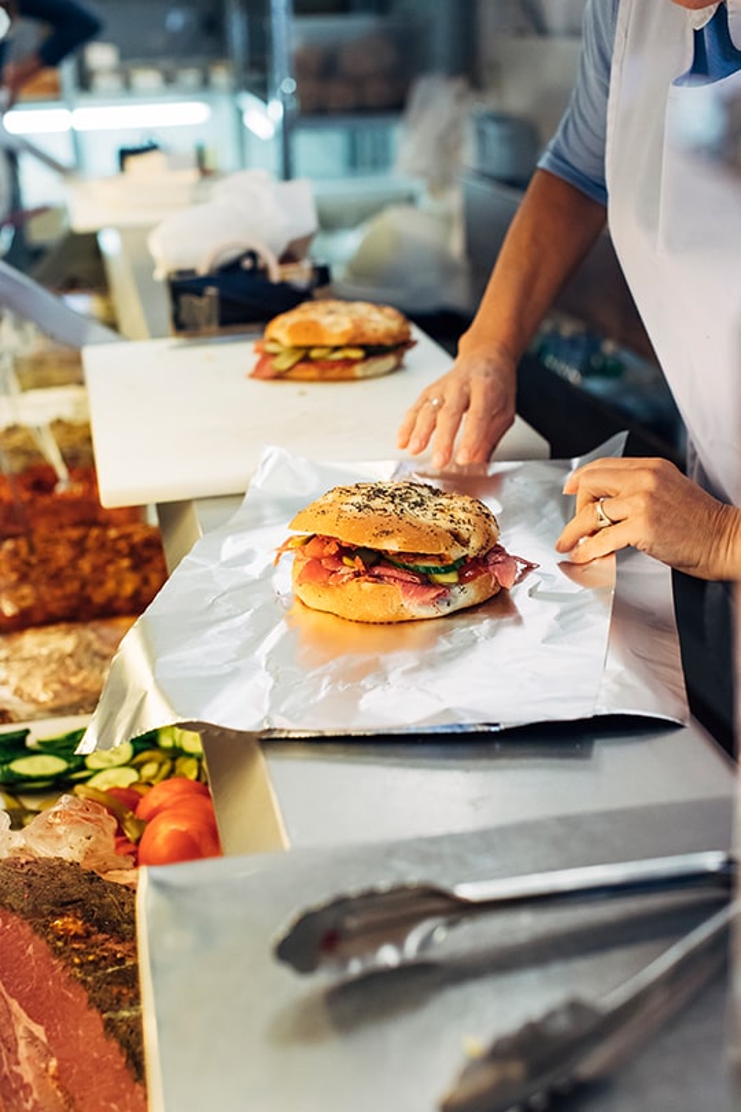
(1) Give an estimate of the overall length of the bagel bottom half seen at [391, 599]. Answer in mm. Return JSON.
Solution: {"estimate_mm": 120}
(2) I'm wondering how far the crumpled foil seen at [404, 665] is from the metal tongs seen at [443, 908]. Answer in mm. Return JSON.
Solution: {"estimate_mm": 283}
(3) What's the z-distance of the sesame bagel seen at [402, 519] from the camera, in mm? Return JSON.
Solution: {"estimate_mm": 1151}
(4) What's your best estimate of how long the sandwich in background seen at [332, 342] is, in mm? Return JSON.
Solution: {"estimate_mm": 137}
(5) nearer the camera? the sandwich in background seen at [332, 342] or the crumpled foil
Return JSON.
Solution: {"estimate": "crumpled foil"}
